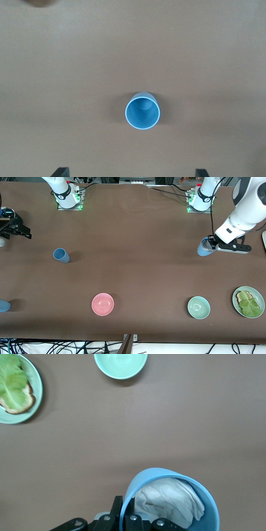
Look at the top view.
fingers to the upright duller blue cup at column 142, row 111 how far
I need it in centimetres. Format: JSON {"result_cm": 41.3}
